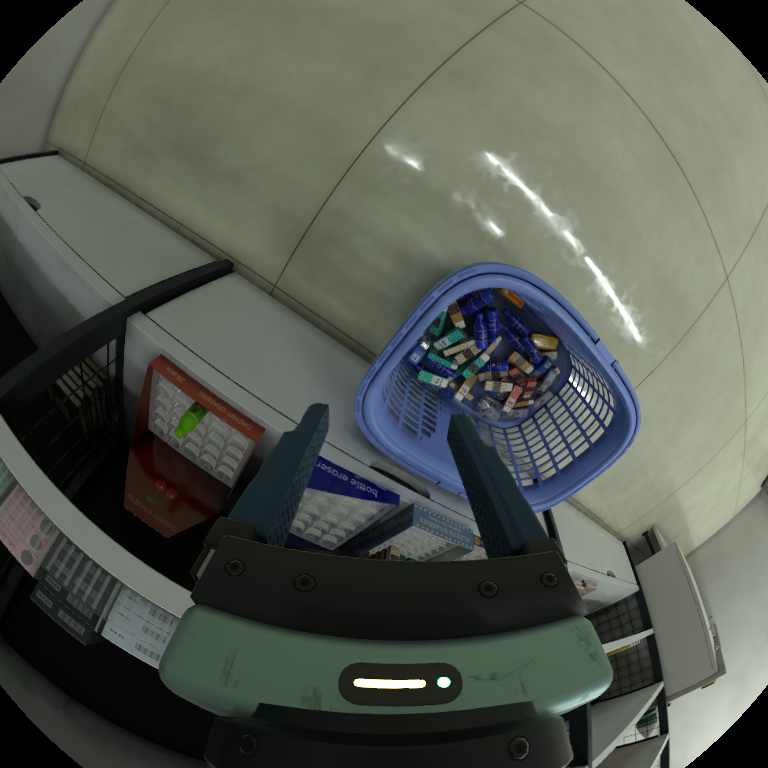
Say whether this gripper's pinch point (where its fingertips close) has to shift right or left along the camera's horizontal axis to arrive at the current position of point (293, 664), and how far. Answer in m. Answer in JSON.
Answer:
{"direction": "left", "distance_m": 0.017}

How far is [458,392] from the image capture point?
1.865 ft

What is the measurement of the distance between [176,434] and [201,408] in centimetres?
4.6

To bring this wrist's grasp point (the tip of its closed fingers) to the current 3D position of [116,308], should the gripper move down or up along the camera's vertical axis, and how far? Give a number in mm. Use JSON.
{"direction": "up", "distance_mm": 119}

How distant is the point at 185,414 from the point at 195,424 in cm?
1.7

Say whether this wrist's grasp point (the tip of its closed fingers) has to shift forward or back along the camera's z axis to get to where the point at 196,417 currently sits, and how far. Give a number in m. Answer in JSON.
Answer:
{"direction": "forward", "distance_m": 0.127}

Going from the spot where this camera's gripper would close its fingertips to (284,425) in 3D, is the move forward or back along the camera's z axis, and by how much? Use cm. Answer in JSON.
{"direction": "forward", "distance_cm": 18.2}

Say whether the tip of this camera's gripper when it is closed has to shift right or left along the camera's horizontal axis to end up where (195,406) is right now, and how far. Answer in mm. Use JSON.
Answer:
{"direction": "left", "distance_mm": 227}

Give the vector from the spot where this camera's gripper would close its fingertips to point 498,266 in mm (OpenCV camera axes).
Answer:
(114, -142, 102)

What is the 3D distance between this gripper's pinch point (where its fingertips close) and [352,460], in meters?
0.233

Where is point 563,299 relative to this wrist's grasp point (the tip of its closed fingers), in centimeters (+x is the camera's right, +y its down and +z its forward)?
(19.6, -11.6, 10.8)

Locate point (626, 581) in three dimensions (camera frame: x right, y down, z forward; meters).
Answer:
(0.968, 0.788, 0.694)

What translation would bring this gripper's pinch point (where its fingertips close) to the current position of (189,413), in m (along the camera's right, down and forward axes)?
(-0.228, 0.012, 0.121)

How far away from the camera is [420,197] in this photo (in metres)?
0.422

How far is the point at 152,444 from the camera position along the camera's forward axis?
0.349 metres

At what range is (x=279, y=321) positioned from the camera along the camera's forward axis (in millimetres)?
496

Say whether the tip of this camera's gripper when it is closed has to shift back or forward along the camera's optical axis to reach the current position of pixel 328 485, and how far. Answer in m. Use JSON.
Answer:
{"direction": "forward", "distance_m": 0.160}

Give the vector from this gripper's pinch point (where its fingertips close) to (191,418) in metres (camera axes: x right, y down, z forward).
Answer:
(-0.224, 0.018, 0.120)

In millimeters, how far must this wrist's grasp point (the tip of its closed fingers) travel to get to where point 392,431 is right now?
261
